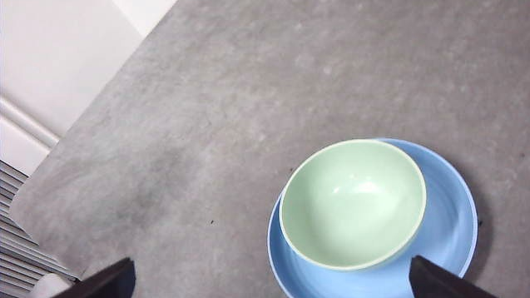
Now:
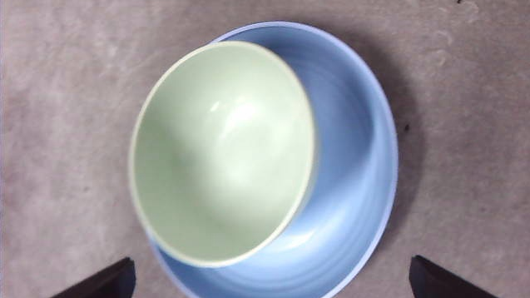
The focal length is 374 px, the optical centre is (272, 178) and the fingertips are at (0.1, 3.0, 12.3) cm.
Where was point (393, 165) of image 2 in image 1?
[471, 240]
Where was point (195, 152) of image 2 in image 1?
[318, 207]
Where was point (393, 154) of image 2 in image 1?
[472, 233]
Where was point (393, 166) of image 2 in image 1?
[471, 241]
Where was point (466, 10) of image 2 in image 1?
[527, 161]
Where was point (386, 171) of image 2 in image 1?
[466, 244]
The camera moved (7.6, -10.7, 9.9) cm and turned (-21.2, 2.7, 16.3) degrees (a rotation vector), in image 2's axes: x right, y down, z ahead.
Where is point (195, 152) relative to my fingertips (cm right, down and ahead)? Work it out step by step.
Match in image 1: (318, 207)
Lens distortion: small
Without the rotation = (318, 207) rotated by (21.2, -2.7, -16.3) degrees = (288, 55)
Parallax in y = 55 − 152 = -97 px
Pixels from centre = 55 − 178 = -123 px
Depth = (focal length × move down − pixels from centre × move ahead) ÷ parallax = (374 × (-10.7) − (-123) × 9.9) ÷ (-97) = (-4001.8 − (-1217.7)) ÷ (-97) = -2784.1 ÷ (-97) = 28.7 cm
Right of the camera = (x − centre x) × depth ÷ focal length = (195 − 272) × 28.7 ÷ 374 = -5.9 cm
Down from the camera = (y − centre y) × depth ÷ focal length = (152 − 178) × 28.7 ÷ 374 = -2.0 cm
From the fingertips = (right, down, depth) − fingertips = (-5.9, -2.0, 28.7) − (0.1, 3.0, 12.3) = (-6.0, -5.0, 16.4) cm
Would the fingertips close on that exact spot? no
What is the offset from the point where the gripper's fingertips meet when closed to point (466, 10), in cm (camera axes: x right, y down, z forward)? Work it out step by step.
Match in image 1: (527, 161)
Lens distortion: small
Without the rotation = (527, 161) rotated by (21.2, -2.7, -16.3) degrees = (496, -62)
Parallax in y = -62 − 10 = -72 px
Pixels from centre = -62 − 178 = -240 px
Depth = (focal length × move down − pixels from centre × move ahead) ÷ parallax = (374 × (-10.7) − (-240) × 9.9) ÷ (-72) = (-4001.8 − (-2376)) ÷ (-72) = -1625.8 ÷ (-72) = 22.6 cm
Right of the camera = (x − centre x) × depth ÷ focal length = (466 − 272) × 22.6 ÷ 374 = 11.7 cm
Down from the camera = (y − centre y) × depth ÷ focal length = (10 − 178) × 22.6 ÷ 374 = -10.2 cm
From the fingertips = (right, down, depth) − fingertips = (11.7, -10.2, 22.6) − (0.1, 3.0, 12.3) = (11.6, -13.2, 10.3) cm
Would the fingertips close on that exact spot? no
